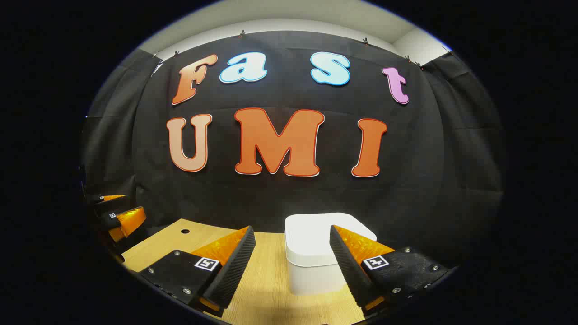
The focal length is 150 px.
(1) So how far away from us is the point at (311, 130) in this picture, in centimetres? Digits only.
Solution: 54.8
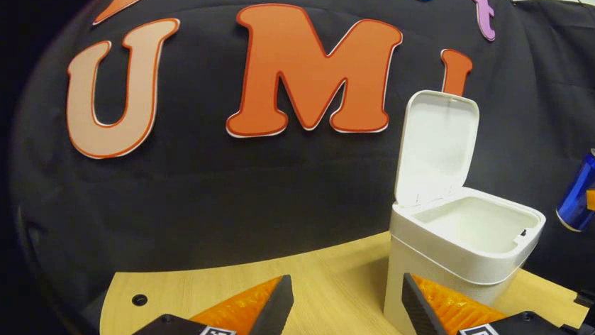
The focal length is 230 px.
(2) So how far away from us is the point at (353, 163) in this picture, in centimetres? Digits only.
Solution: 49.3
